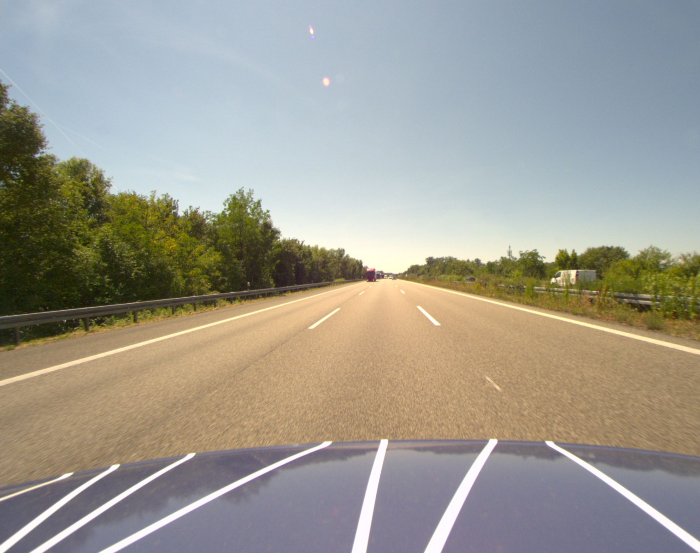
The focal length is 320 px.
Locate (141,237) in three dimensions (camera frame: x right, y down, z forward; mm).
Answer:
(-11564, -2191, 19655)

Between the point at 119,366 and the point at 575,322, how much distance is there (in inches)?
465

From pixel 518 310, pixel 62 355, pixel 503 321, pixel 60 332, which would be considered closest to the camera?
pixel 62 355

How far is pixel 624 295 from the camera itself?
9.67m

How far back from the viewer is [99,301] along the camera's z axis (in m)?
16.3

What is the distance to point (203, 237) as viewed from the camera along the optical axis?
3240 cm

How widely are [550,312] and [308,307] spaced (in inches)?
466

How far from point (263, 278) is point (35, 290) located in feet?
82.0

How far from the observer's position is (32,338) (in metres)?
11.4

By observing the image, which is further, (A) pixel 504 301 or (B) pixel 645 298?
(A) pixel 504 301

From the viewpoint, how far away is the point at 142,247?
67.9ft

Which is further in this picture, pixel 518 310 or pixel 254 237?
pixel 254 237

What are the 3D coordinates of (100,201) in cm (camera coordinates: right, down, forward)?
(-1524, -461, 2189)

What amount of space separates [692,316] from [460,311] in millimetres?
7247

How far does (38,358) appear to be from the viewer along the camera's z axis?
834 centimetres

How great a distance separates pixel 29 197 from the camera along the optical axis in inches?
496

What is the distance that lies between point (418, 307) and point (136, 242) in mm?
16785

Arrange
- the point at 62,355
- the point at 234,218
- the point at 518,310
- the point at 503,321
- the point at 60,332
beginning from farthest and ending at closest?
the point at 234,218 > the point at 60,332 > the point at 518,310 > the point at 503,321 > the point at 62,355

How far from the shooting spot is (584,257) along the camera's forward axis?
4762 centimetres

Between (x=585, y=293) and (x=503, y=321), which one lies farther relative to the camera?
(x=585, y=293)

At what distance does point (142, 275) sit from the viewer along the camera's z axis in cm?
1908

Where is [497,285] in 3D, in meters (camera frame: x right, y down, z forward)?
(10.56, 0.64, 21.78)

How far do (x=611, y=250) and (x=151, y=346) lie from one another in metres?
57.5
